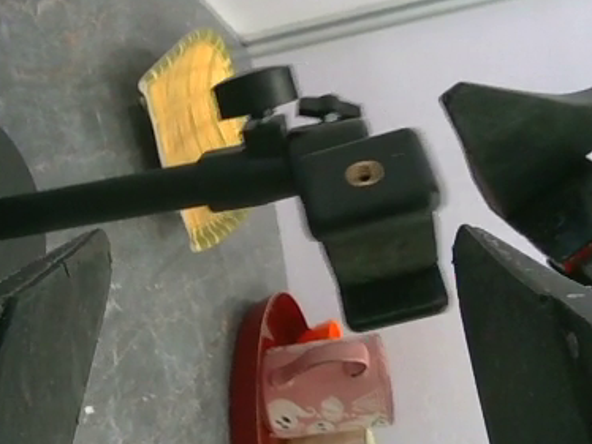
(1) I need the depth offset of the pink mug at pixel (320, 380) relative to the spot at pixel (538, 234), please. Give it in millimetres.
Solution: By about 296 mm.
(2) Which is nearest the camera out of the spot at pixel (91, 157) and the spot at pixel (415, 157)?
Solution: The spot at pixel (415, 157), I think.
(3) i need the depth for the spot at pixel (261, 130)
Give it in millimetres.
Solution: Somewhere near 196 mm.
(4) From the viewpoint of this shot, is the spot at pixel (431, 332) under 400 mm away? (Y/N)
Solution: N
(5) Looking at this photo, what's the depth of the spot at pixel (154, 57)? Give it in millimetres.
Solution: The camera is 497 mm from the spot at pixel (154, 57).
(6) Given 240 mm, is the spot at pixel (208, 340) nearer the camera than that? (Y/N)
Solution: N
